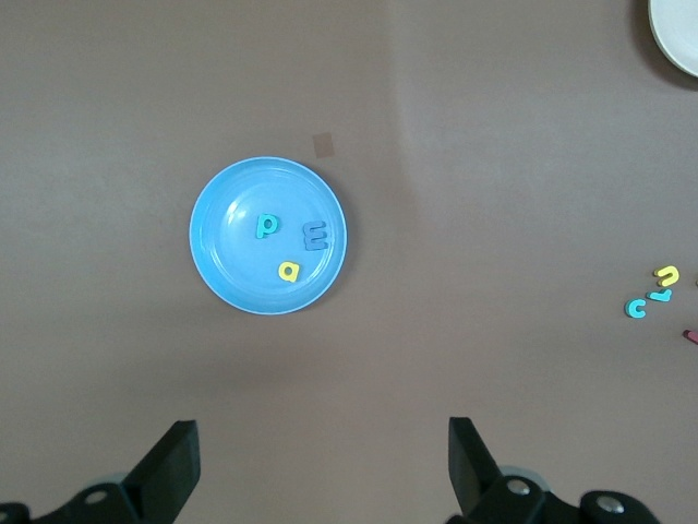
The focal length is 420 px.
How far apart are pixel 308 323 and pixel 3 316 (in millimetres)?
420

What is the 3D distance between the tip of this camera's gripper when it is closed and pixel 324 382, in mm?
422

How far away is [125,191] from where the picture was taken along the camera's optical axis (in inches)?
21.75

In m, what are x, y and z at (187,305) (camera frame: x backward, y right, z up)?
(-0.568, -0.223, -0.052)

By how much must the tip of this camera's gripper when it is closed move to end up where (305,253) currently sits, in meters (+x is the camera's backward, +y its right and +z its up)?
(-0.385, -0.050, 0.079)

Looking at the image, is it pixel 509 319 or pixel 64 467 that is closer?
pixel 509 319

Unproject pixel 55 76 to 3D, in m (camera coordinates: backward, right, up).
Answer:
(-0.538, -0.382, 0.243)

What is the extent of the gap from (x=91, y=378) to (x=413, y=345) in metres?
0.45

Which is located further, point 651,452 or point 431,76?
point 651,452

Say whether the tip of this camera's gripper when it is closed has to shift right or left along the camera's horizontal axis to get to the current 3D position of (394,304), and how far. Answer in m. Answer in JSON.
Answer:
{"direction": "right", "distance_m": 0.066}

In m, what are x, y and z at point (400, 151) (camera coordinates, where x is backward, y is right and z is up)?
(-0.537, 0.062, 0.147)

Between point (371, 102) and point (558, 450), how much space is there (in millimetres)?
531

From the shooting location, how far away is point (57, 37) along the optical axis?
1.746ft

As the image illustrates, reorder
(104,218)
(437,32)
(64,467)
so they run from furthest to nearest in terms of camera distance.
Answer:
(64,467), (104,218), (437,32)

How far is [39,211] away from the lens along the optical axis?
1.831 feet

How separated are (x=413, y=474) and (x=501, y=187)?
0.41 meters

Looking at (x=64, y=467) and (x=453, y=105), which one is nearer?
(x=453, y=105)

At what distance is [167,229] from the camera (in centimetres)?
55.7

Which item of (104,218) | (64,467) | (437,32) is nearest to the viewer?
(437,32)

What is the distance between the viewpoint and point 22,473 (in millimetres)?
602

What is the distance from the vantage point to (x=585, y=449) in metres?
0.58

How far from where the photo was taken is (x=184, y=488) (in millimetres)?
138

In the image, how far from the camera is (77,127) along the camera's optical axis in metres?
0.54

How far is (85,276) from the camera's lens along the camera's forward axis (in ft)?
1.86

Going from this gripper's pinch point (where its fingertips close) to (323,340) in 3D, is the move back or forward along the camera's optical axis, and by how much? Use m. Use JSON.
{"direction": "forward", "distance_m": 0.403}

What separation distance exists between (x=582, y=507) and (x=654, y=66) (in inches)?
24.01

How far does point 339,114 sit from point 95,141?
32.0 cm
